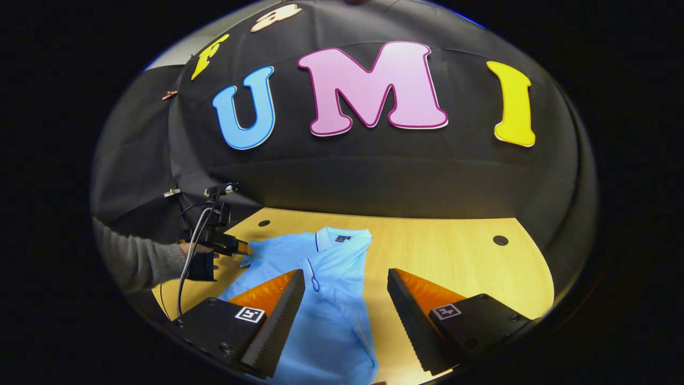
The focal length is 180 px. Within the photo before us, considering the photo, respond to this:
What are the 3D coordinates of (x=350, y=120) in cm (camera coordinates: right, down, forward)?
(1.9, -22.2, 39.4)

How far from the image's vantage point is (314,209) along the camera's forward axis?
0.635 meters

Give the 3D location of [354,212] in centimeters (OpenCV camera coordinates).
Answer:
(4.0, 6.0, 57.9)

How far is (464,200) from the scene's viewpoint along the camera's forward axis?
0.408 m

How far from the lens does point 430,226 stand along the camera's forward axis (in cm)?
43.3

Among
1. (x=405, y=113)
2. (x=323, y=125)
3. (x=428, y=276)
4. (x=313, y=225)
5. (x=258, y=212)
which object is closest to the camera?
(x=428, y=276)

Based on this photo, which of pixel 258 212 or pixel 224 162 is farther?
pixel 258 212

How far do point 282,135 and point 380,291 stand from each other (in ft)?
1.747

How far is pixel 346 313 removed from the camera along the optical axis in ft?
0.764

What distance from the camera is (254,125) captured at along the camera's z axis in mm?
474

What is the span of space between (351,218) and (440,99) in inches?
18.91

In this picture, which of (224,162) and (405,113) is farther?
(224,162)

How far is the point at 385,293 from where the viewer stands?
26.1 cm

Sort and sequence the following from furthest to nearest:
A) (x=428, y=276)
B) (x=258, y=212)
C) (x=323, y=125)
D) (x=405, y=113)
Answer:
(x=258, y=212), (x=323, y=125), (x=405, y=113), (x=428, y=276)

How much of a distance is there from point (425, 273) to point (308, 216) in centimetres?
46.1

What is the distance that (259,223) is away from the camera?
2.003 ft

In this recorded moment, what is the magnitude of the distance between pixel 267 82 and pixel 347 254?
0.610 meters

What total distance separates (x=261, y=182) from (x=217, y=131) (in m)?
0.321

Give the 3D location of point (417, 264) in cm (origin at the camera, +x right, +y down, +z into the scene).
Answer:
(16.0, 16.3, 31.4)

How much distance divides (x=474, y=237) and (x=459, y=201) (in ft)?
0.434

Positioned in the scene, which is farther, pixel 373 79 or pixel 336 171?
pixel 336 171

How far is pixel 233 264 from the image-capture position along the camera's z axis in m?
0.386

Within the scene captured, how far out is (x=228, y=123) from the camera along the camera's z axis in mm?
479
